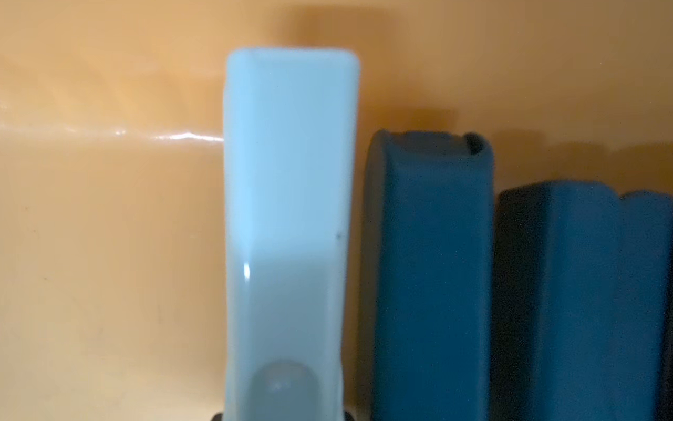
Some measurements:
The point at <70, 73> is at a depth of 100 mm.
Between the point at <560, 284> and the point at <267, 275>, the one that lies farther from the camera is the point at <560, 284>.
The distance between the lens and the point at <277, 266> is 62 mm.
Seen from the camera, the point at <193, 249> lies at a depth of 108 mm.
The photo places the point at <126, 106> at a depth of 103 mm.
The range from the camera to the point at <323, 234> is 63 mm.
